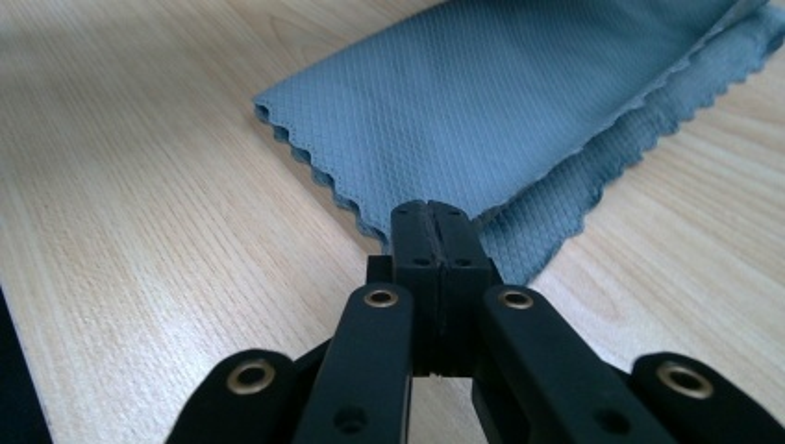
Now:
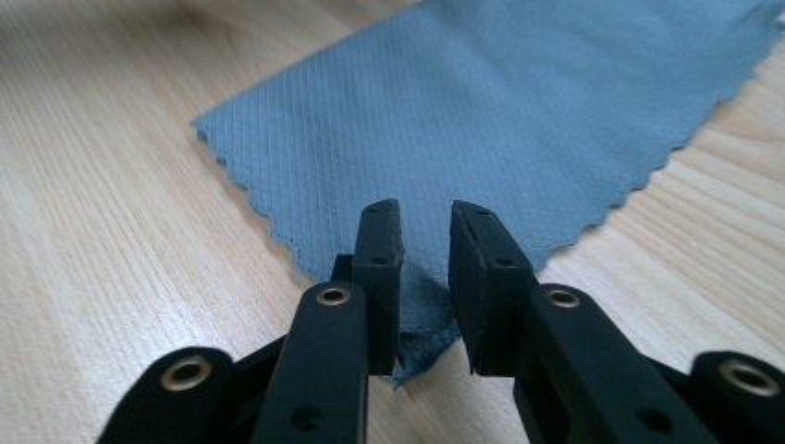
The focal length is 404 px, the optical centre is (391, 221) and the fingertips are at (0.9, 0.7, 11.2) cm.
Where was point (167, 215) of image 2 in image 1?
[230, 184]
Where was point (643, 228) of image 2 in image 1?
[678, 199]
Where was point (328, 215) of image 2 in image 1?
[388, 178]
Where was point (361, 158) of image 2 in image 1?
[413, 131]
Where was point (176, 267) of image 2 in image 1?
[245, 232]
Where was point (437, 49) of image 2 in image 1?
[476, 36]
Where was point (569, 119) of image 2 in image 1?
[601, 103]
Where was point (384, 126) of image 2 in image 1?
[432, 104]
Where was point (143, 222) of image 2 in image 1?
[208, 191]
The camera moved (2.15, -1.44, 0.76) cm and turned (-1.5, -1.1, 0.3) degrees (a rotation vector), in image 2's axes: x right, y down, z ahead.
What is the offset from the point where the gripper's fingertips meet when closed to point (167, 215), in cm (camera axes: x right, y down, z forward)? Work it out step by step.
Match in image 1: (230, 184)
Lens distortion: small
Without the rotation = (230, 184) rotated by (1.5, 1.1, -0.3) degrees = (238, 174)
Disparity in x = 238 - 167 = 71 px
Pixels from centre = 238 - 391 = -153 px
Depth = (focal length × move right - pixels from centre × move ahead) / disparity = (404 × 2.15 - (-153) × 0.76) / 71 = (868.6 - (-116.28)) / 71 = 984.88 / 71 = 13.9 cm
Right of the camera = (x - centre x) × depth / focal length = (167 - 391) × 13.9 / 404 = -7.7 cm
Down from the camera = (y - centre y) × depth / focal length = (215 - 221) × 13.9 / 404 = -0.2 cm
From the fingertips = (right, down, depth) - fingertips = (-7.7, -0.2, 13.9) - (0.9, 0.7, 11.2) = (-8.6, -0.9, 2.7) cm
Would the fingertips close on that exact spot? no
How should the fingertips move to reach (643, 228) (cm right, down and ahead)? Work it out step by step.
Match in image 1: (678, 199)
Lens distortion: small
Without the rotation = (678, 199) rotated by (1.5, 1.1, -0.3) degrees = (690, 186)
Disparity in x = 690 - 643 = 47 px
Pixels from centre = 690 - 391 = 299 px
Depth = (focal length × move right - pixels from centre × move ahead) / disparity = (404 × 2.15 - 299 × 0.76) / 47 = (868.6 - 227.24) / 47 = 641.36 / 47 = 13.6 cm
Right of the camera = (x - centre x) × depth / focal length = (643 - 391) × 13.6 / 404 = 8.5 cm
Down from the camera = (y - centre y) × depth / focal length = (228 - 221) × 13.6 / 404 = 0.2 cm
From the fingertips = (right, down, depth) - fingertips = (8.5, 0.2, 13.6) - (0.9, 0.7, 11.2) = (7.6, -0.5, 2.4) cm
Would the fingertips close on that exact spot? no
